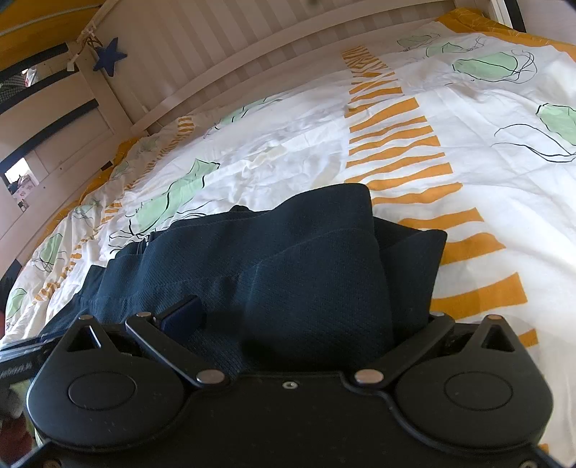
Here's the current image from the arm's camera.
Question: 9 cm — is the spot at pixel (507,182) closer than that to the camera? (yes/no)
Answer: no

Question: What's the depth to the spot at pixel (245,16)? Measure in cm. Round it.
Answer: 84

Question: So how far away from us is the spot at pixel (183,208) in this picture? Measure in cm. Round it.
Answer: 40

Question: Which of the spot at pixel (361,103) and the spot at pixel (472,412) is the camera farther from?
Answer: spot at pixel (361,103)

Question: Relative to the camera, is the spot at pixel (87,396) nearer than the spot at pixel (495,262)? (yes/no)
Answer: yes

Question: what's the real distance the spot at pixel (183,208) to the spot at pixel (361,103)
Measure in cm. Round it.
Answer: 33

